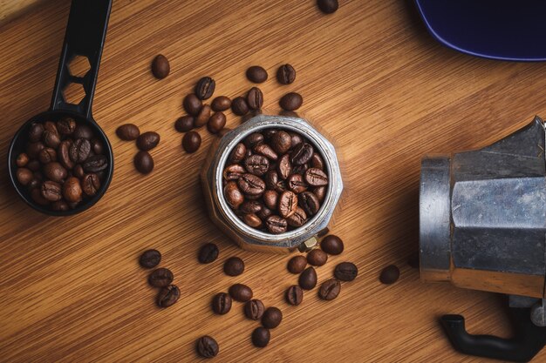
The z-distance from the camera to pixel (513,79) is 20.8 inches.
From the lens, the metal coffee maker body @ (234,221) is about 19.0 inches away.
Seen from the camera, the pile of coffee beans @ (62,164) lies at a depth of 19.8 inches.
